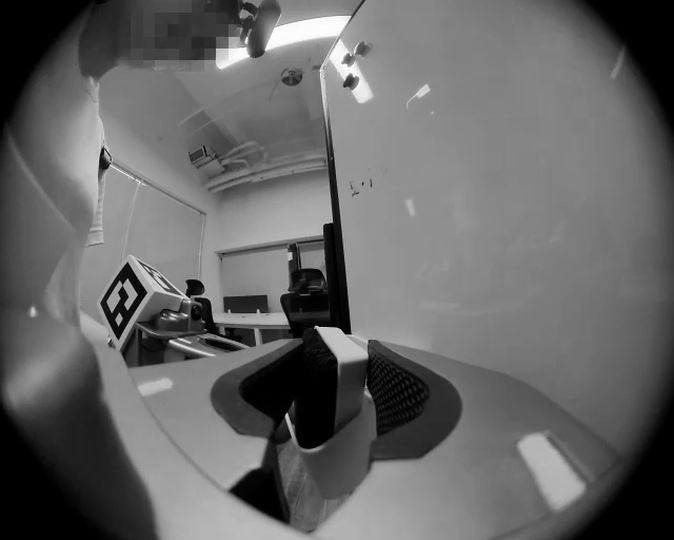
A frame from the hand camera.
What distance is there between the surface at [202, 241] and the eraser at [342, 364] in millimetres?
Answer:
3086 millimeters
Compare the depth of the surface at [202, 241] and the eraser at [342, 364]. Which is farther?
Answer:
The surface at [202, 241]
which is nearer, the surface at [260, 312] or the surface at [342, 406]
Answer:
The surface at [342, 406]
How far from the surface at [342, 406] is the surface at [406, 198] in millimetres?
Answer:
163 millimeters
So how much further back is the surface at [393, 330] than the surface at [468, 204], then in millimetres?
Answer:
61 millimeters
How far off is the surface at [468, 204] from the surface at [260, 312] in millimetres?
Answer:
2449 millimeters
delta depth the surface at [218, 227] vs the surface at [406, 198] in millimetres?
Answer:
2363 millimeters
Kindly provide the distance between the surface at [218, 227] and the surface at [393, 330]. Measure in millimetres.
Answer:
3321 millimeters
